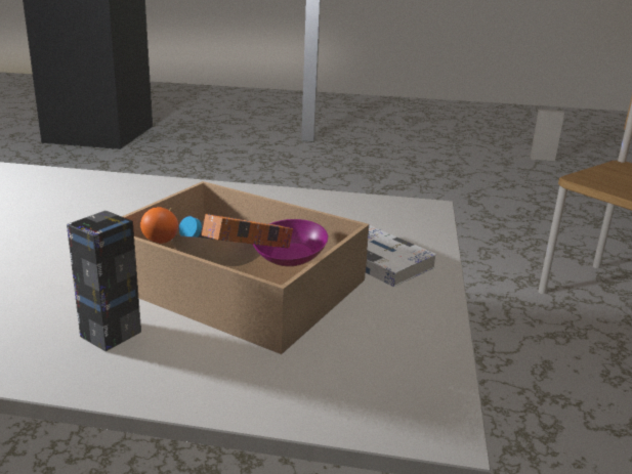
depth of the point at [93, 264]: 0.96 m
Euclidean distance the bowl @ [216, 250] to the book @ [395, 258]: 0.36 m
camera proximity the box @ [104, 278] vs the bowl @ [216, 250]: the box
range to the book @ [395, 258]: 1.30 m
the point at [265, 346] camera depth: 1.05 m
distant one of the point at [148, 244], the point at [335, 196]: the point at [335, 196]
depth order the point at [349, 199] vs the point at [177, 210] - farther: the point at [349, 199]
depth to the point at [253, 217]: 1.35 m
